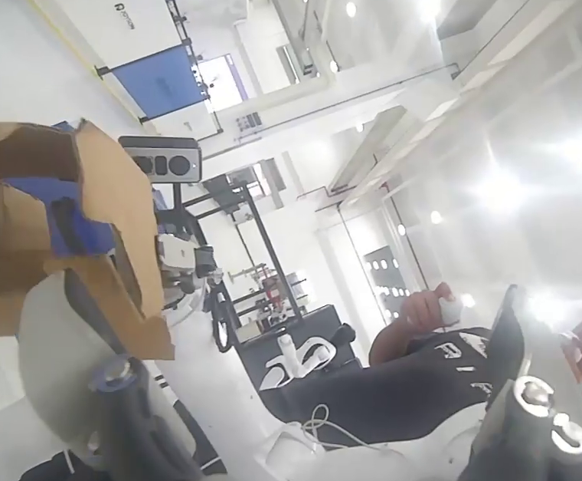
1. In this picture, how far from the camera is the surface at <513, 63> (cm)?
534.2 cm.
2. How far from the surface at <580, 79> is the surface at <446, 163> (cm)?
234.3 cm.
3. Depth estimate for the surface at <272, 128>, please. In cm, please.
633.5 cm.
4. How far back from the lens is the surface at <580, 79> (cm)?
459.7 cm.
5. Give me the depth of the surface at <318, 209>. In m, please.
7.671 m.
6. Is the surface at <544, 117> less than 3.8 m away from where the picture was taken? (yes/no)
No.
